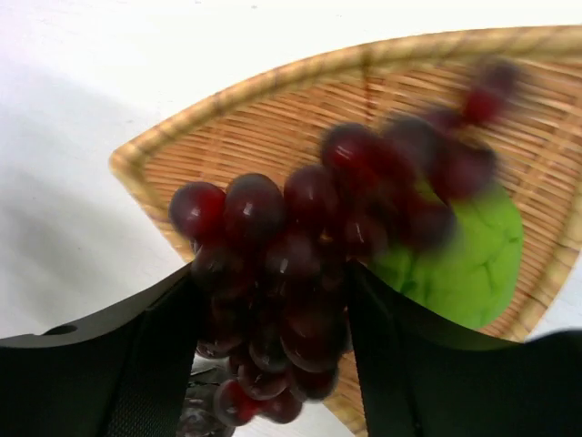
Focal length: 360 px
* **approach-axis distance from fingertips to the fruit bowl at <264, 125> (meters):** 0.076
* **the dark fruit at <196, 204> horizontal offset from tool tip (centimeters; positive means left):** +2.5
